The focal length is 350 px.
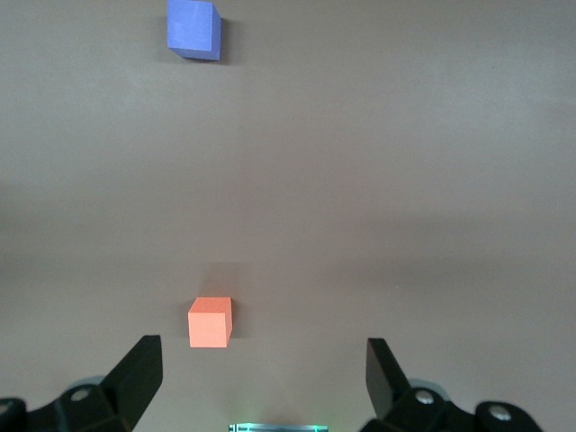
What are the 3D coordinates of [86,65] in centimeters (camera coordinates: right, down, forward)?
(-30.9, -23.1, 52.4)

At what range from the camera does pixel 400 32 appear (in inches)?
20.47

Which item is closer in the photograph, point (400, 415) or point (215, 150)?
point (400, 415)

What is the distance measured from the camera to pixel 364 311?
0.622 m

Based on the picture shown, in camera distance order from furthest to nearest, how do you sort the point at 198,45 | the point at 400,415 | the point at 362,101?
1. the point at 362,101
2. the point at 198,45
3. the point at 400,415

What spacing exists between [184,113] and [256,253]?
25.4 cm

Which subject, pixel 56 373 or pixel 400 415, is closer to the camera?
pixel 400 415

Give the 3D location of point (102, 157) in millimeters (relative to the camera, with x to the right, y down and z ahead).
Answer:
(-302, -96, 556)

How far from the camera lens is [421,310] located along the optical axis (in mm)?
623

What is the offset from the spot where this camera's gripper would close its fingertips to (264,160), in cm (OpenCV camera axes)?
(-3.1, -15.1, 39.7)

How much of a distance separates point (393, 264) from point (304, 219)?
6.88 inches

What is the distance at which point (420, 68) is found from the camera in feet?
1.744

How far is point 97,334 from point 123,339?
4.8 centimetres

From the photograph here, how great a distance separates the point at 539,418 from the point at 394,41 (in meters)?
0.755

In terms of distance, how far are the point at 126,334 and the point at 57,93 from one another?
42.0cm

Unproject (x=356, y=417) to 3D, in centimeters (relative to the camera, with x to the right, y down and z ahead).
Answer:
(13.0, 39.0, 67.5)

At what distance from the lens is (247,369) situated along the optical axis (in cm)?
64.7

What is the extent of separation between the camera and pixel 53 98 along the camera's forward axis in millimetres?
534

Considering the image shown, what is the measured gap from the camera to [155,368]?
0.146 metres

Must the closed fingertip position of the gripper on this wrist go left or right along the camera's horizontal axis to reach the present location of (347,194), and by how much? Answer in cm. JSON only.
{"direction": "right", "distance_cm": 10.6}

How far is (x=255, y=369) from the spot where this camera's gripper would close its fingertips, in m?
0.536

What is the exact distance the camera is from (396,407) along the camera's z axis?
104mm

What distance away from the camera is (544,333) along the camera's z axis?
636 mm

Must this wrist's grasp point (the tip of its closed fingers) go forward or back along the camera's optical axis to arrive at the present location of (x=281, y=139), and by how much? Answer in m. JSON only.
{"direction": "forward", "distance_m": 0.390}

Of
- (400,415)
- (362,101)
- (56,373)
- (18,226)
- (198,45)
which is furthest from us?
(56,373)

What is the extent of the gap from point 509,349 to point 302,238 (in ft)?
1.458
